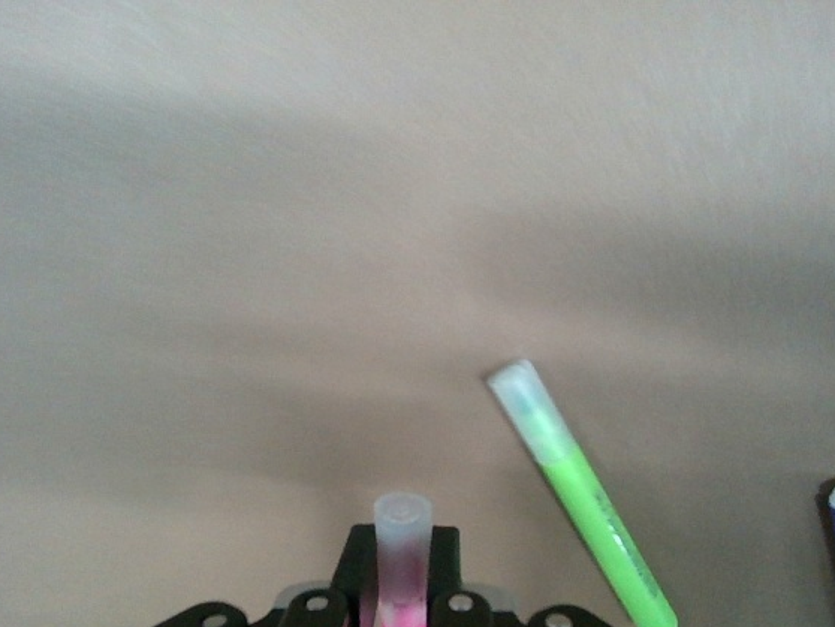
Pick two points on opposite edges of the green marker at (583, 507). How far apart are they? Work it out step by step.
True size ≈ 1.6 cm
Endpoints: (570, 516), (606, 494)
Size in the image = √((606 − 570)² + (516 − 494)²) = 42 px
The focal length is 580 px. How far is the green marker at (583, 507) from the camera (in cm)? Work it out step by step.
Depth = focal length × true size ÷ size in the image = 580 × 1.6 ÷ 42 = 22.1 cm
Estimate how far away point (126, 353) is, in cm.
21.2
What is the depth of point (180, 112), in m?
0.183
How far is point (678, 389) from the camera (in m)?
0.208
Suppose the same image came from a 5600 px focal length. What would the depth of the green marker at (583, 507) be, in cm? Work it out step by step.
Depth = focal length × true size ÷ size in the image = 5600 × 1.6 ÷ 42 = 213.3 cm
